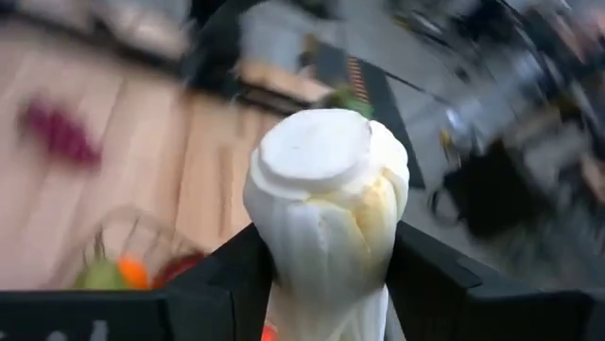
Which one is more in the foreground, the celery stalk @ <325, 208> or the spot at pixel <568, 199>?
celery stalk @ <325, 208>

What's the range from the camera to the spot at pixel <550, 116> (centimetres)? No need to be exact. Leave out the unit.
271

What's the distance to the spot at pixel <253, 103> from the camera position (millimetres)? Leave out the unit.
744

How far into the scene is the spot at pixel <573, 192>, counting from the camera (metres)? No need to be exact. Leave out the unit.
2.46

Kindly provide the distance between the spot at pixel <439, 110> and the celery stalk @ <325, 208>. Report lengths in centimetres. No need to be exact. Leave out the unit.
370

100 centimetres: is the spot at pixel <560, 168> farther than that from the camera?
Yes.

